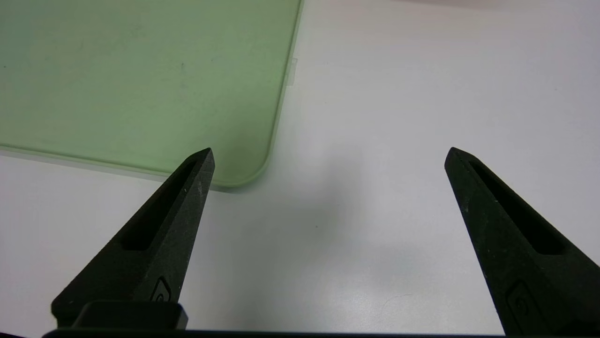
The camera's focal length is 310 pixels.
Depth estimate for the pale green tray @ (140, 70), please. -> Its depth is about 30.0 cm.
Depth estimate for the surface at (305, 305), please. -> Its depth is about 23.8 cm.
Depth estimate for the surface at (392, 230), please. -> Its depth is about 25.2 cm.
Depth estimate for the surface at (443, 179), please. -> Its depth is about 26.3 cm.
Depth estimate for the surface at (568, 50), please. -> Its depth is about 29.4 cm.
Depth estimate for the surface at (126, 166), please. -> Its depth is about 27.3 cm.
